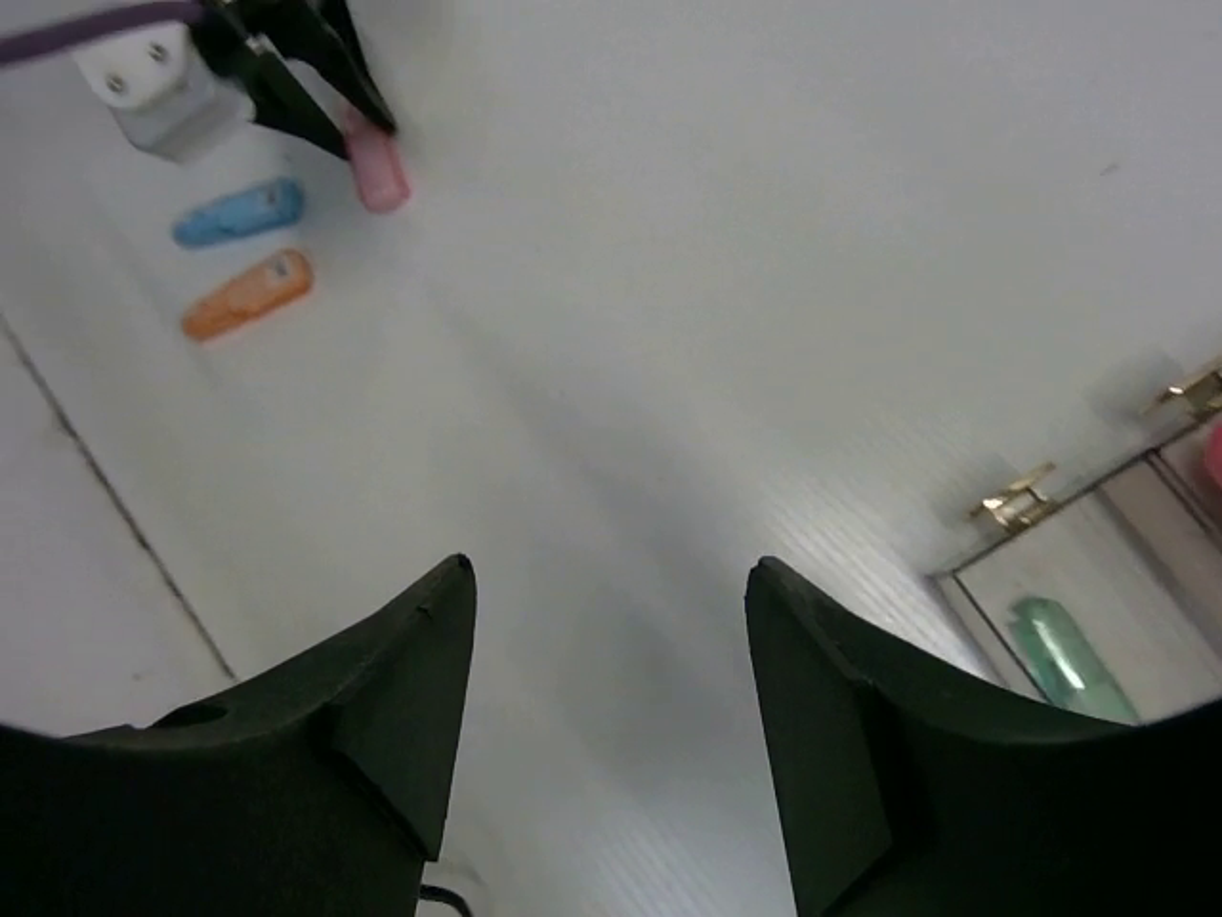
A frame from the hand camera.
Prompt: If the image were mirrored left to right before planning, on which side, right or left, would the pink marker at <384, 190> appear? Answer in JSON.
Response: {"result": "right"}

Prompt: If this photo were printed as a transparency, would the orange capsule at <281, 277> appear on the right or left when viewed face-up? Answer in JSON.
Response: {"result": "left"}

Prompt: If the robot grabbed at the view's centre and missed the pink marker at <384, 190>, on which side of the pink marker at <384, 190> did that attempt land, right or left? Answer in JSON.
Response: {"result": "right"}

